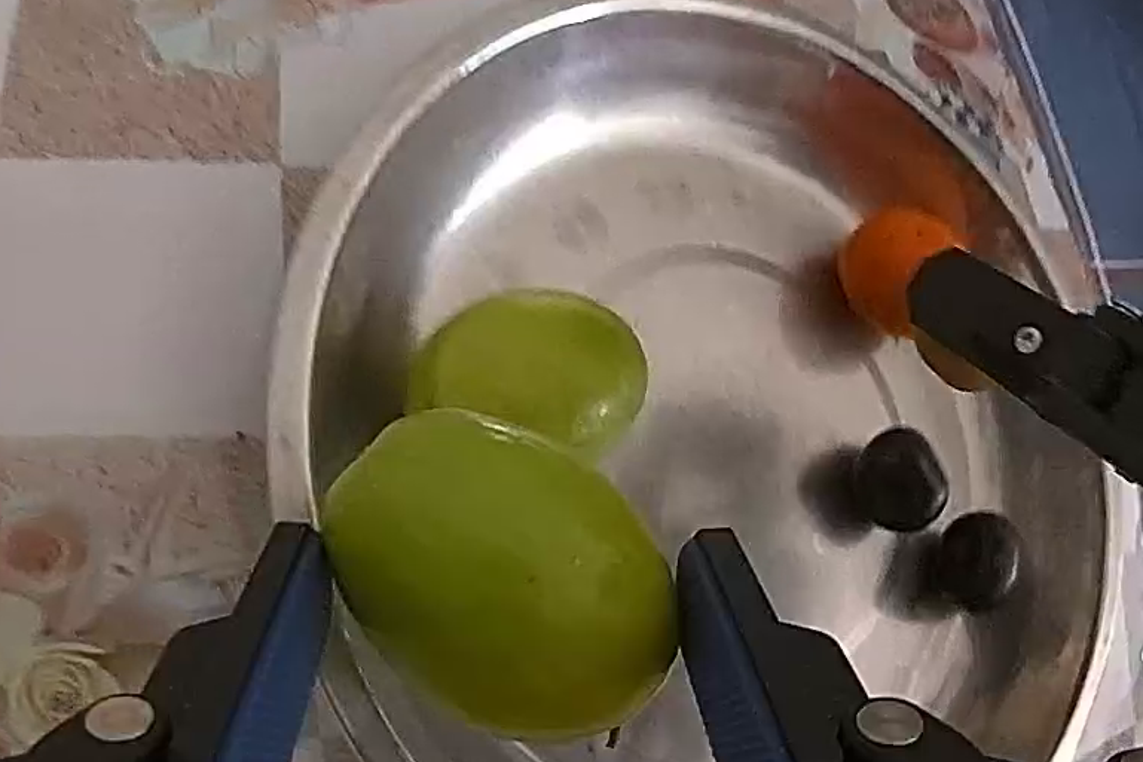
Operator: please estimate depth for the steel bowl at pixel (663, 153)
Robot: roughly 23.6 cm
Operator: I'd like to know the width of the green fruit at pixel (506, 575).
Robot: roughly 4.9 cm
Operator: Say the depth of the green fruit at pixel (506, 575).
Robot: roughly 10.4 cm
